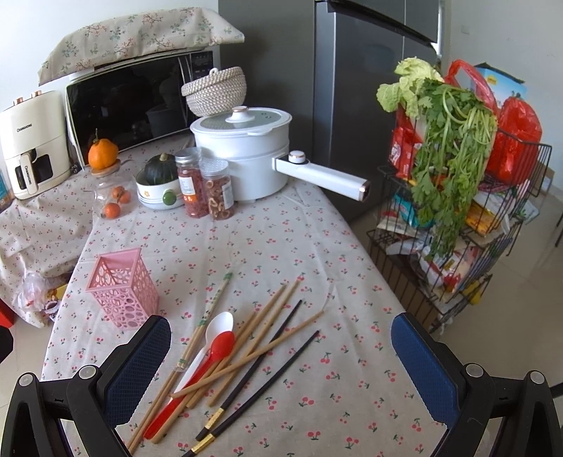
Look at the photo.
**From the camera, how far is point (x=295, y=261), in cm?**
46.3 centimetres.

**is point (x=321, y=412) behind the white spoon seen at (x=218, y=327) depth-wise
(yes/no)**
No.

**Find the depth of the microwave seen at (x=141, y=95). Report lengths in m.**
0.580 metres.

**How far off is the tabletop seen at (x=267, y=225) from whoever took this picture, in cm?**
54.5 centimetres.

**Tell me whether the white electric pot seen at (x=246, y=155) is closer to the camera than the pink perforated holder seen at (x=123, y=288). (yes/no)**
No.

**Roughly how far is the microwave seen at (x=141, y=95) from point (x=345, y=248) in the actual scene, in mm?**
679 millimetres.

